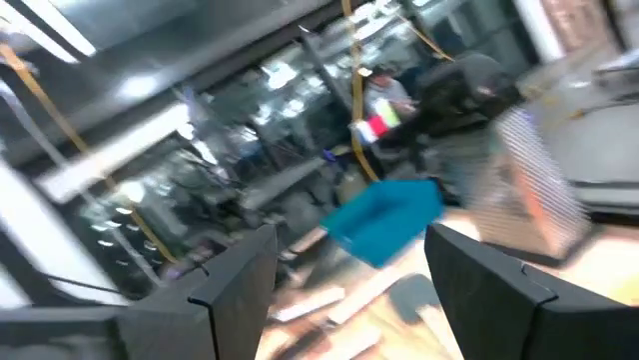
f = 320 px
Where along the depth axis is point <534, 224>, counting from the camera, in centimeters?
Maybe 35.3 cm.
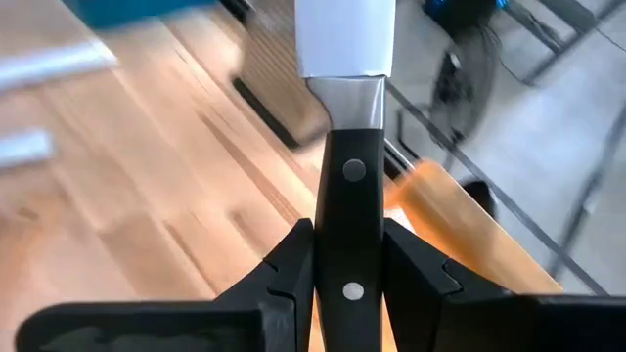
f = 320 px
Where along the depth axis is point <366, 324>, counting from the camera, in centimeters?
Maybe 9.0 cm.
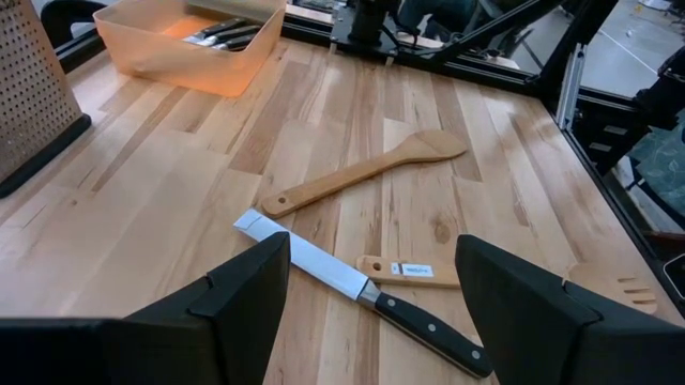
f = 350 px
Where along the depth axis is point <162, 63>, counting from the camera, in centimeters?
Maybe 43.8 cm.
